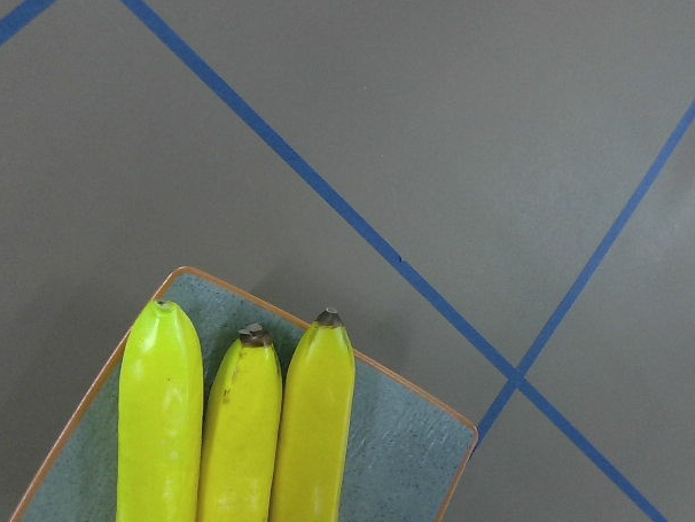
Input: Does pixel (296, 155) or pixel (547, 100) sit farther from the camera?
Output: Pixel (547, 100).
Input: Which is closer: pixel (461, 372), pixel (163, 149)?
Output: Pixel (163, 149).
Input: distance from pixel (338, 92) to pixel (547, 100)? A rough figure will do.
Output: Approximately 7 inches.
Input: Depth to pixel (338, 92), please. A rough figure will do.
Output: Approximately 15 inches.
Input: Pixel (305, 135) is it farther from camera than pixel (535, 414)?
Output: No.
